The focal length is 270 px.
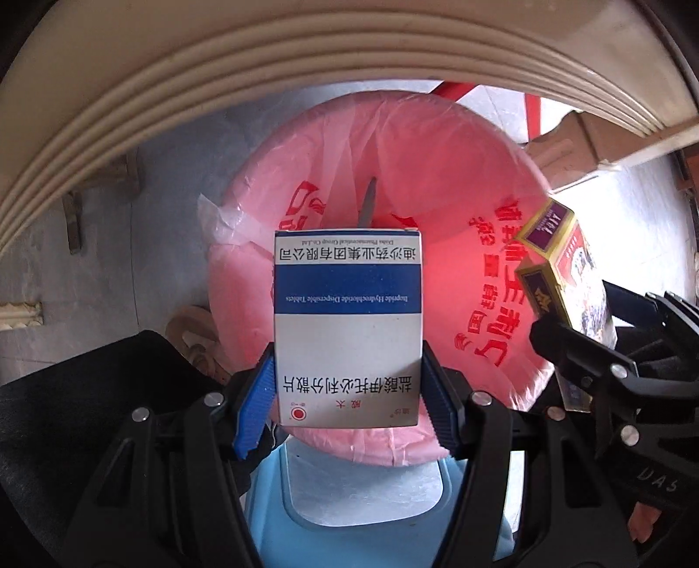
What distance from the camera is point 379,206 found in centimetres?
31.2

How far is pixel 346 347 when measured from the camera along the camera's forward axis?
0.106 meters

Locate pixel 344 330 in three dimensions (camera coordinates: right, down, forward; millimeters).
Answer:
(-2, 19, 106)

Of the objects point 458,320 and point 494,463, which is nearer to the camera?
point 494,463

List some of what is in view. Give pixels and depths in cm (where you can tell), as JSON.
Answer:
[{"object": "pink bag", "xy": [459, 184], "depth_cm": 22.9}, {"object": "blue plastic stool", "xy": [357, 547]}]

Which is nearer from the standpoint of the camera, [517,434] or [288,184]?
[517,434]

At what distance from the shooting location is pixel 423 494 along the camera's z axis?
43.6cm

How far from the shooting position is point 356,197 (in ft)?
0.915

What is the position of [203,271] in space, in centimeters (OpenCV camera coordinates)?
(-25.2, -1.7, 41.7)

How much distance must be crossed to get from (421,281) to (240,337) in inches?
4.18

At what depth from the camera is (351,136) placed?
17.8 cm

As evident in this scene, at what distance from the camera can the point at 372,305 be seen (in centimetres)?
10.7

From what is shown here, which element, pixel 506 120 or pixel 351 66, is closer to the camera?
pixel 351 66

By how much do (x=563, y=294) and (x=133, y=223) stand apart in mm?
621

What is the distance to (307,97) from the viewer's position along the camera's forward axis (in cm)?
43.4

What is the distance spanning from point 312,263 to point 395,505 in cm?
60.2

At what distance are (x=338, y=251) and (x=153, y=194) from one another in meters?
0.511

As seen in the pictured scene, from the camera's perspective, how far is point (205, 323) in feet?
1.195
